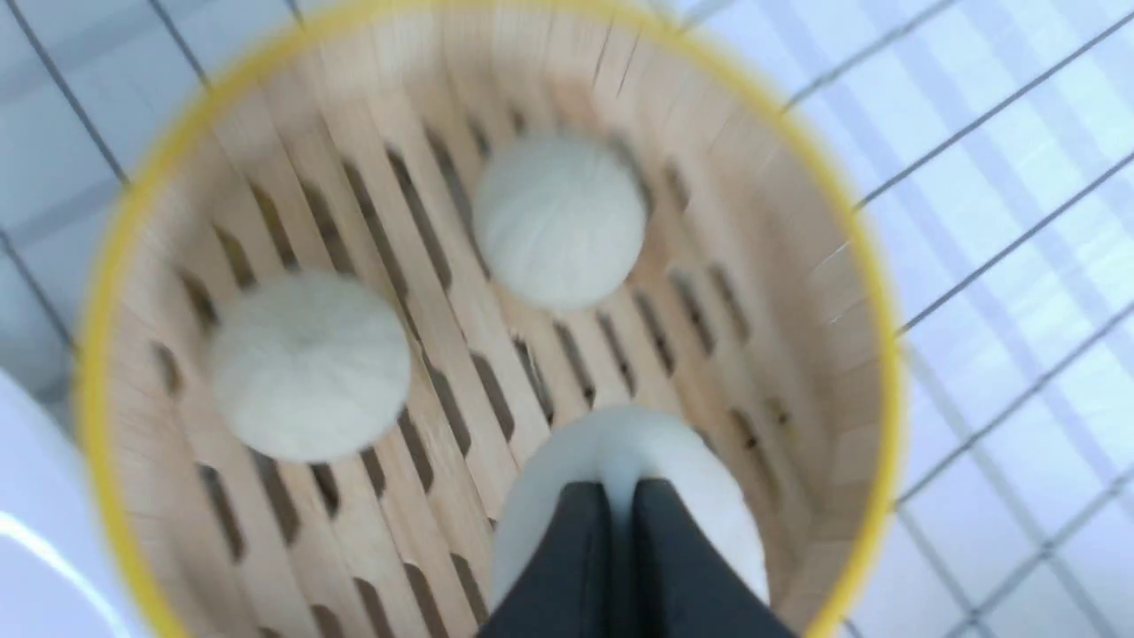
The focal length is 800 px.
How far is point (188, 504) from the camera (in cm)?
22.4
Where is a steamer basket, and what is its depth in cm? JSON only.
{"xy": [313, 171], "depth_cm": 25.2}
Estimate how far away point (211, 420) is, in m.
0.233
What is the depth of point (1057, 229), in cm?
33.0
